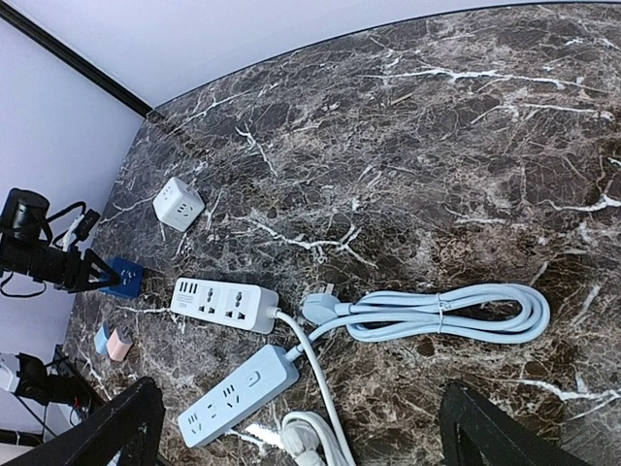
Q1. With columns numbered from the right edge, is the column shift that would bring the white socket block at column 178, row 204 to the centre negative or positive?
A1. negative

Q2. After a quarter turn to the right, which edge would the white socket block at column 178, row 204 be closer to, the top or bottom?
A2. top

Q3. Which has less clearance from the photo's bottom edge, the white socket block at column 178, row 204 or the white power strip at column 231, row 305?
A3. the white power strip

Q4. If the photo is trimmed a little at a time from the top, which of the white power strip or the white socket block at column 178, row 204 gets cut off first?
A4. the white socket block

